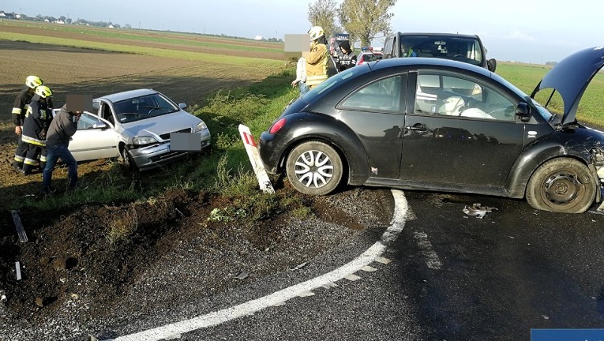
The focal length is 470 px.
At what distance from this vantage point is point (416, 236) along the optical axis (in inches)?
199

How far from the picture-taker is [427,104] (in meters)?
5.83

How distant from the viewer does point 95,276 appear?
3865 millimetres

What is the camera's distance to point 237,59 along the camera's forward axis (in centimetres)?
6190

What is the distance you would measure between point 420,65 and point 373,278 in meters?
3.00

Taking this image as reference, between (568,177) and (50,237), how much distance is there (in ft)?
18.9

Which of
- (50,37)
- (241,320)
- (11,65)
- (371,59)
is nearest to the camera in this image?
(241,320)

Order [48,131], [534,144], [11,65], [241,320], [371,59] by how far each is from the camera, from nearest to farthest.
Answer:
[241,320] → [534,144] → [48,131] → [371,59] → [11,65]

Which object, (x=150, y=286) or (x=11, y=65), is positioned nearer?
(x=150, y=286)

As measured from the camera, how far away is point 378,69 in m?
6.01

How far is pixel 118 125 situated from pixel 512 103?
8.09m

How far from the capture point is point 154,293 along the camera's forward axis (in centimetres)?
375

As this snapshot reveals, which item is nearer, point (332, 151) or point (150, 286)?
point (150, 286)

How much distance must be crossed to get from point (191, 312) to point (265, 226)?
163 cm

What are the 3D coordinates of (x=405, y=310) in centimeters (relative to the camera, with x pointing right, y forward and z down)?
(79, 365, 108)

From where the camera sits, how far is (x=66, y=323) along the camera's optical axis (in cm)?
334

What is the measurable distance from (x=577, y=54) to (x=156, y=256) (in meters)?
6.03

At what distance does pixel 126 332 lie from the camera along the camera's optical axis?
3.24 meters

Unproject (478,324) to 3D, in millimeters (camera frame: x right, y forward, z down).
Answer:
(1297, 3510, 1138)

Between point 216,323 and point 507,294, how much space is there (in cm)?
239

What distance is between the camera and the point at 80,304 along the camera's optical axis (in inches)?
140

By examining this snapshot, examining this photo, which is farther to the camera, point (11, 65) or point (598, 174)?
point (11, 65)

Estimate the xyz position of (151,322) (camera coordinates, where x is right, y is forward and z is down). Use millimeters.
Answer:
(-1084, 3369, 1092)
